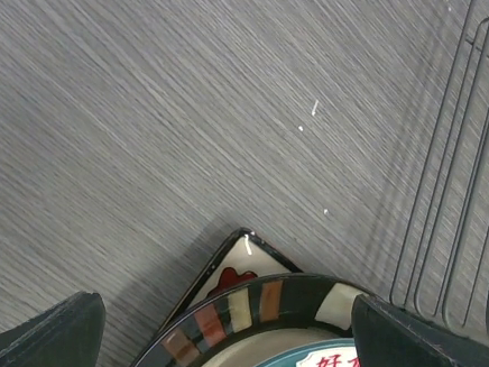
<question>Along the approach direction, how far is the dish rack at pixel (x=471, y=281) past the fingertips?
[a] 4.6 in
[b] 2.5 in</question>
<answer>[a]</answer>
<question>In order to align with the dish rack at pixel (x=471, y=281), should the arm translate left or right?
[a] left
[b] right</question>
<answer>[b]</answer>
